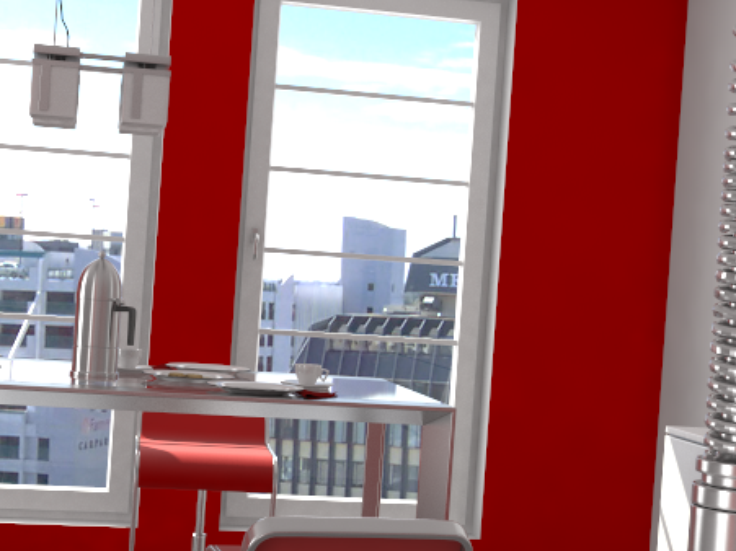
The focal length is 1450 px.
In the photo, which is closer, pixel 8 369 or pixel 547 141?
pixel 8 369

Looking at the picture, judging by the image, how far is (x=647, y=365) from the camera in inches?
222

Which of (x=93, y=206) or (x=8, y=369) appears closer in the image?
(x=8, y=369)

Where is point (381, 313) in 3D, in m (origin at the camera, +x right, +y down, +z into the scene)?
(0.05, 0.15, 5.57)

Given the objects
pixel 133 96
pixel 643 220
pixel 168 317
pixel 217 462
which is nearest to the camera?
pixel 133 96

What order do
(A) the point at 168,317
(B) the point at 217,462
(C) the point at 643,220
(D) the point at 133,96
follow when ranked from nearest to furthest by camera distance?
(D) the point at 133,96 → (B) the point at 217,462 → (A) the point at 168,317 → (C) the point at 643,220

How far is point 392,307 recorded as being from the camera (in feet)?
18.3

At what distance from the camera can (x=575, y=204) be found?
5589mm

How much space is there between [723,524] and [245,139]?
492cm

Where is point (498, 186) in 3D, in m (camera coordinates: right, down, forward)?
(0.51, -0.34, 5.61)

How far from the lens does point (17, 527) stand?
204 inches

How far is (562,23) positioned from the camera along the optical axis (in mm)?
5571

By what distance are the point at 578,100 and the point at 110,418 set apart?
7.06ft

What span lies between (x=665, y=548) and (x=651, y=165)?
71.3 inches

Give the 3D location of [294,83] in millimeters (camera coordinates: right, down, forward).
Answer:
(-279, -727, 5500)

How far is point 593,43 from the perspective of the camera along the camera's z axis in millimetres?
5593

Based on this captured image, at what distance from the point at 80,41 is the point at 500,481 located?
7.50 feet

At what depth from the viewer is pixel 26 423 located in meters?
5.32

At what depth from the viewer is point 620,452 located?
564 cm

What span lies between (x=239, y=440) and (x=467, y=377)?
148 cm

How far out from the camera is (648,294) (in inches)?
222

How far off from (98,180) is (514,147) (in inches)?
62.0

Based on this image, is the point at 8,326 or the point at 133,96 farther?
the point at 8,326
